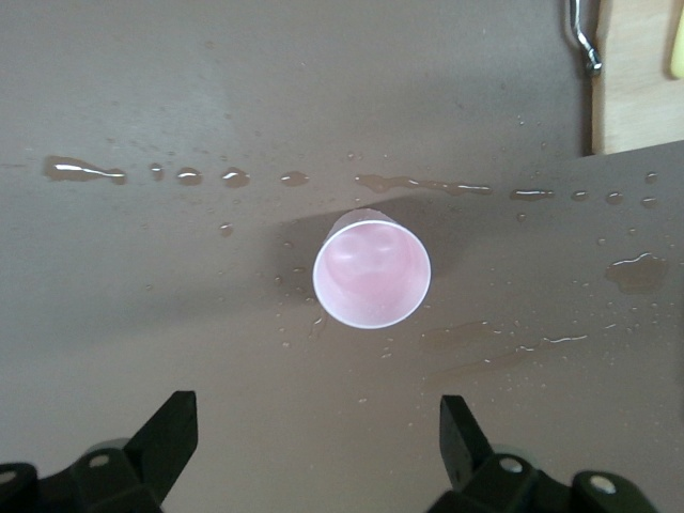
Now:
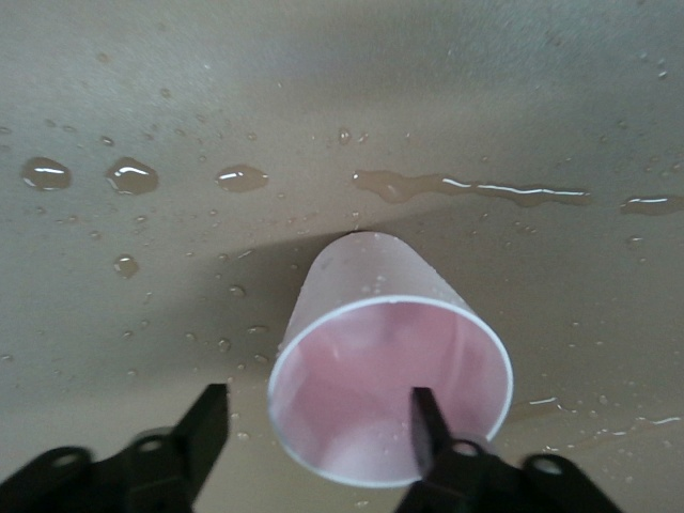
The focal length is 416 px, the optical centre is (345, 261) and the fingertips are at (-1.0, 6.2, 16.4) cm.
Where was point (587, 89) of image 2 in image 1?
[497, 124]
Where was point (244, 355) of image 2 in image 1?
[290, 287]
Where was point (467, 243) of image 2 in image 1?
[421, 217]
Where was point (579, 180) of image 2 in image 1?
[485, 179]
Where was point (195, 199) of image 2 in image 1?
[267, 190]
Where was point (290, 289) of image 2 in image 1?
[318, 243]
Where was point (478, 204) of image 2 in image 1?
[427, 194]
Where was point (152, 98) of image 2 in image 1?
[250, 136]
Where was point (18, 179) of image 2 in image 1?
[174, 179]
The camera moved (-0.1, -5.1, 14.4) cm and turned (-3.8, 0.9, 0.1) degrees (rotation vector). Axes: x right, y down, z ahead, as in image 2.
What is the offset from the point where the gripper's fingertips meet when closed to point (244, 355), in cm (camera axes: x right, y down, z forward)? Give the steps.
Match in image 1: (290, 287)
Lens distortion: small
Corrected for the turn = (290, 287) rotated by (3.8, -0.9, -0.1) degrees = (283, 260)
Shift in y = 260 - 355 = -95 px
Pixels from centre = 260 - 261 = -1 px
Depth = (focal length · move down - pixels from centre · move ahead) / shift = (416 · (-5.1) - (-1) · 14.4) / (-95) = (-2121.6 - (-14.4)) / (-95) = -2107.2 / (-95) = 22.2 cm
Right of the camera = (x - centre x) · depth / focal length = (244 - 345) · 22.2 / 416 = -5.4 cm
Down from the camera = (y - centre y) · depth / focal length = (355 - 261) · 22.2 / 416 = 5.0 cm
From the fingertips = (right, down, depth) - fingertips = (-5.4, 5.0, 22.2) - (-1.0, 6.2, 16.4) = (-4.4, -1.2, 5.8) cm
Would closing now pinch that exact spot? no
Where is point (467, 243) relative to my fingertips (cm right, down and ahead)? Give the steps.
Match in image 1: (421, 217)
Lens distortion: small
Corrected for the turn = (421, 217) rotated by (3.8, -0.9, -0.1) degrees = (415, 189)
Shift in y = 189 - 243 = -54 px
Pixels from centre = 189 - 261 = -72 px
Depth = (focal length · move down - pixels from centre · move ahead) / shift = (416 · (-5.1) - (-72) · 14.4) / (-54) = (-2121.6 - (-1036.8)) / (-54) = -1084.8 / (-54) = 20.1 cm
Right of the camera = (x - centre x) · depth / focal length = (467 - 345) · 20.1 / 416 = 5.9 cm
Down from the camera = (y - centre y) · depth / focal length = (243 - 261) · 20.1 / 416 = -0.9 cm
From the fingertips = (right, down, depth) - fingertips = (5.9, -0.9, 20.1) - (-1.0, 6.2, 16.4) = (6.9, -7.1, 3.7) cm
Would closing now pinch that exact spot? no
